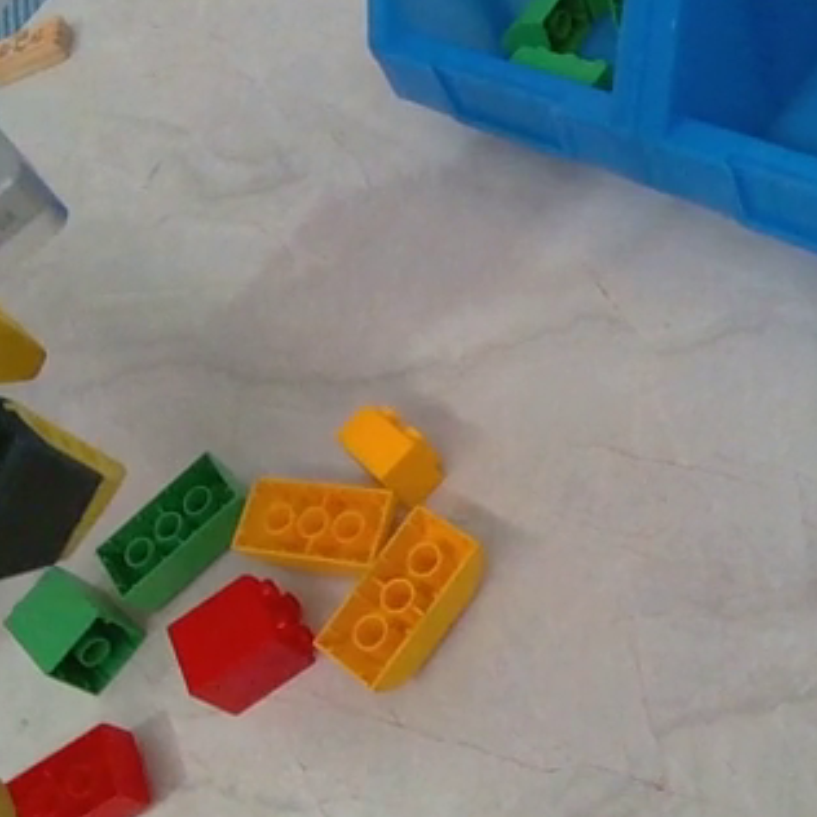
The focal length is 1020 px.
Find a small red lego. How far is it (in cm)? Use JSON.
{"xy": [241, 642], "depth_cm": 36.8}
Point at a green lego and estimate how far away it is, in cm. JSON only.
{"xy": [177, 533], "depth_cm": 41.6}
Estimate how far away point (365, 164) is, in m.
0.51
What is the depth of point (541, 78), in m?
0.41
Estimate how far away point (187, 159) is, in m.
0.57
